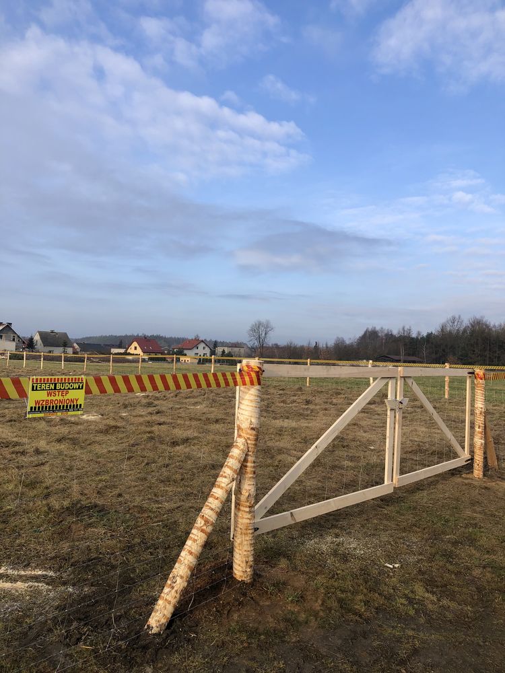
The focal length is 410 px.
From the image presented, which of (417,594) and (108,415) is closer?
(417,594)

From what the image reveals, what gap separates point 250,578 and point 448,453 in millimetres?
6079

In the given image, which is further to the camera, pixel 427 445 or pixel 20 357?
pixel 20 357

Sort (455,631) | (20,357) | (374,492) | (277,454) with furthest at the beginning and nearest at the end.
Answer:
(20,357) → (277,454) → (374,492) → (455,631)

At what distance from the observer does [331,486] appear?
231 inches

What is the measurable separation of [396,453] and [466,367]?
16.6m

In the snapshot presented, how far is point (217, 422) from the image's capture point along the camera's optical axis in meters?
10.1

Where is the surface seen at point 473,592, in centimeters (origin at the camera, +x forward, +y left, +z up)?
(331, -177, -205)

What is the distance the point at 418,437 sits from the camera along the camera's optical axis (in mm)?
9352

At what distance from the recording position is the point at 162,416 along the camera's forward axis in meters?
10.5

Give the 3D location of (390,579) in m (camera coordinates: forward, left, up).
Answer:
(3.46, -1.15, -2.03)

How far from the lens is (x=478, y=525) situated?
4594mm

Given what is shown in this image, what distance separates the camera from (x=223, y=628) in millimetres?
2742

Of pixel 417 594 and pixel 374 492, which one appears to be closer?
pixel 417 594

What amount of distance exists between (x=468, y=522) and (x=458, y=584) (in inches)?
57.1

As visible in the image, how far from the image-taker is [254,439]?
10.7 ft

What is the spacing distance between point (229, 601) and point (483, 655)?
1.69 meters

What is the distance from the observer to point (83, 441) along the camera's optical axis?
25.1ft

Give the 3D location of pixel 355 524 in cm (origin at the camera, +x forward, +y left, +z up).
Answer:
(456, -113, -208)

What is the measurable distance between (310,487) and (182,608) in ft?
10.2

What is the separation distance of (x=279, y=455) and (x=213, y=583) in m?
4.12

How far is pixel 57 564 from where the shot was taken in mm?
3488

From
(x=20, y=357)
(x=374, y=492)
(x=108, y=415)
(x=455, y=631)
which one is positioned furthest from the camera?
(x=20, y=357)
